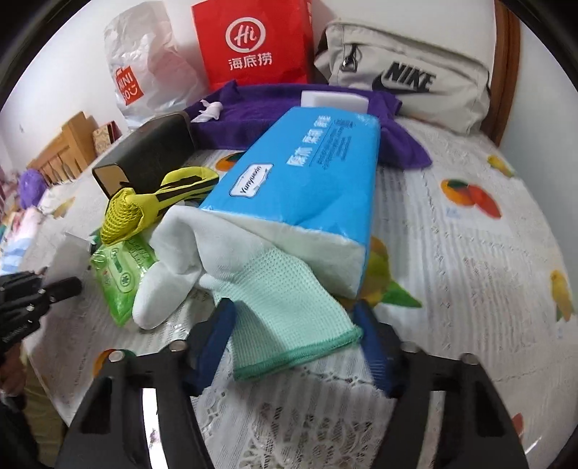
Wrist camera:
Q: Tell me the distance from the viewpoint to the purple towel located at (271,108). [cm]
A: The purple towel located at (271,108) sits about 33.6 cm away.
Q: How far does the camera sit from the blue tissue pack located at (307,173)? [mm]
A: The blue tissue pack located at (307,173) sits about 110 mm away.
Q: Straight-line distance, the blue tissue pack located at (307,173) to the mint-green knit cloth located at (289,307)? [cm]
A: Looks like 6.7 cm.
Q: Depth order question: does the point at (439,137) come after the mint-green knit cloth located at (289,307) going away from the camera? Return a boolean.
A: True
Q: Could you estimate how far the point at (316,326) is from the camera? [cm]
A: Looks like 9.9 cm.
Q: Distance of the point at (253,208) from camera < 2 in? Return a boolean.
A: False
